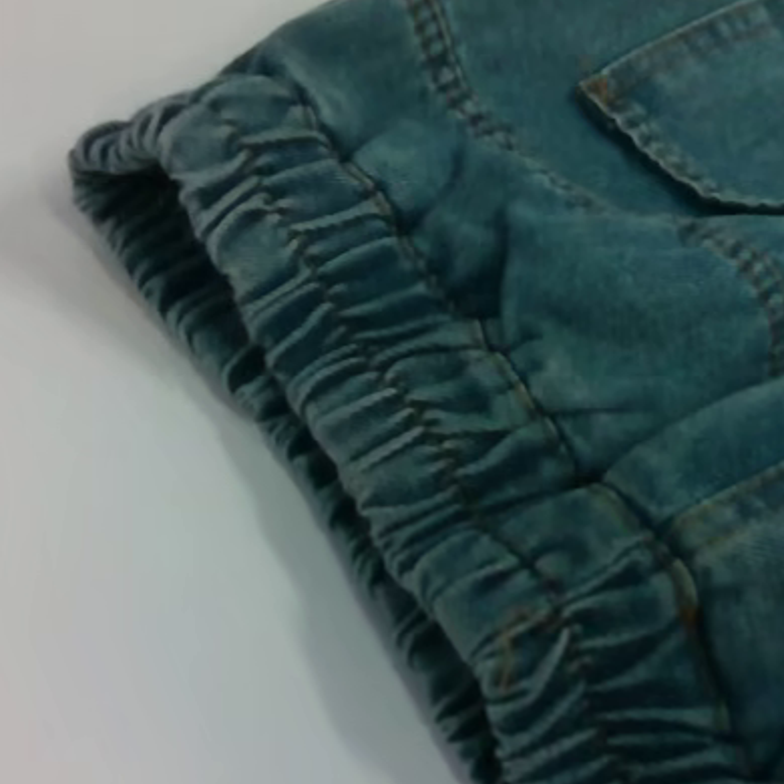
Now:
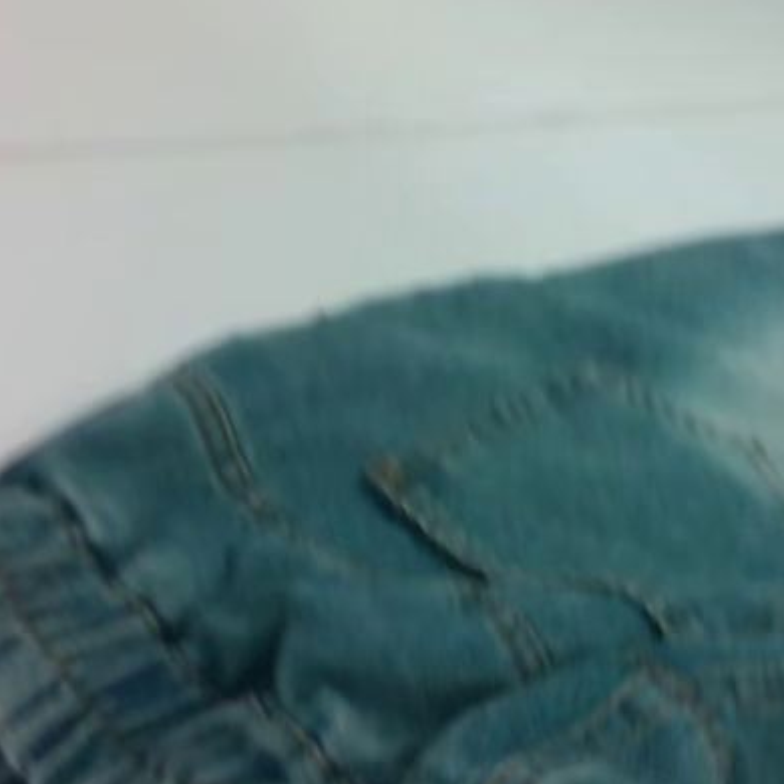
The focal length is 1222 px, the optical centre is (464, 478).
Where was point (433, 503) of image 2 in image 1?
[646, 118]
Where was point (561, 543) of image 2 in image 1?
[779, 164]
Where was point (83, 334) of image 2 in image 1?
out of view
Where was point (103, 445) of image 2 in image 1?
[323, 37]
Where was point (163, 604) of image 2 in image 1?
[396, 190]
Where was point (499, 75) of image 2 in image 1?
out of view
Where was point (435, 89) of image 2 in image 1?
out of view
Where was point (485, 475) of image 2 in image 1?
[701, 91]
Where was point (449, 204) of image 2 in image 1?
out of view
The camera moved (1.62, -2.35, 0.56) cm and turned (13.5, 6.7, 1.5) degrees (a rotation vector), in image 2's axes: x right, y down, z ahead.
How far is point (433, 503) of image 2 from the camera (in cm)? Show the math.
Same point in image 1: (646, 118)
Lens distortion: small
Without the rotation = (646, 118) rotated by (-13.5, -6.7, -1.5) degrees = (492, 416)
Shift in y = 416 - 503 = -87 px
Pixels from centre = 416 - 478 = -62 px
Depth = (focal length × move down - pixels from centre × move ahead) / shift = (1222 × (-2.35) - (-62) × 0.56) / (-87) = (-2871.7 - (-34.72)) / (-87) = -2836.98 / (-87) = 32.6 cm
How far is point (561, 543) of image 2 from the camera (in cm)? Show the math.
Same point in image 1: (779, 164)
Lens distortion: small
Without the rotation = (779, 164) rotated by (-13.5, -6.7, -1.5) degrees = (618, 457)
Shift in y = 457 - 543 = -86 px
Pixels from centre = 457 - 478 = -21 px
Depth = (focal length × move down - pixels from centre × move ahead) / shift = (1222 × (-2.35) - (-21) × 0.56) / (-86) = (-2871.7 - (-11.76)) / (-86) = -2859.94 / (-86) = 33.3 cm
